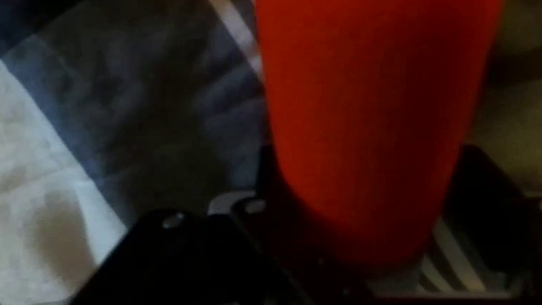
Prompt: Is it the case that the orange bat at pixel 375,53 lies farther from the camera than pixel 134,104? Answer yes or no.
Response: no

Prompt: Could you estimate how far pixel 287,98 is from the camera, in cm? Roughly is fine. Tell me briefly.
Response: The distance from the camera to pixel 287,98 is 12cm.

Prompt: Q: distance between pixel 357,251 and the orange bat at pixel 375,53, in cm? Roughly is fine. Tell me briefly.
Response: distance from pixel 357,251 to the orange bat at pixel 375,53 is roughly 6cm

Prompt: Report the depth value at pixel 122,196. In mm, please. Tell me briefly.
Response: Measured from the camera, pixel 122,196 is 168mm away.

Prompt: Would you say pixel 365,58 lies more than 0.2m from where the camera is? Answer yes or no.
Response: no

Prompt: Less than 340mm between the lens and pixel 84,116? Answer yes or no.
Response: yes

